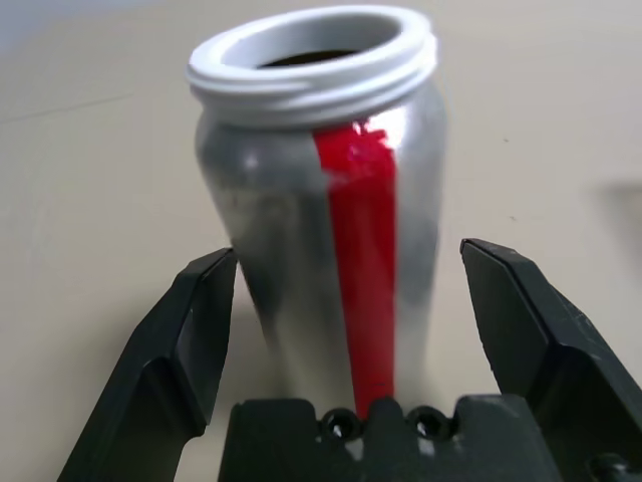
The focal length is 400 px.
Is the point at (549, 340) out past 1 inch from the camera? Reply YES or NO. YES.
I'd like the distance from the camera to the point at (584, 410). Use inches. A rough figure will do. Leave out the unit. 3
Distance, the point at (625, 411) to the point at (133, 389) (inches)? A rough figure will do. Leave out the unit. 3
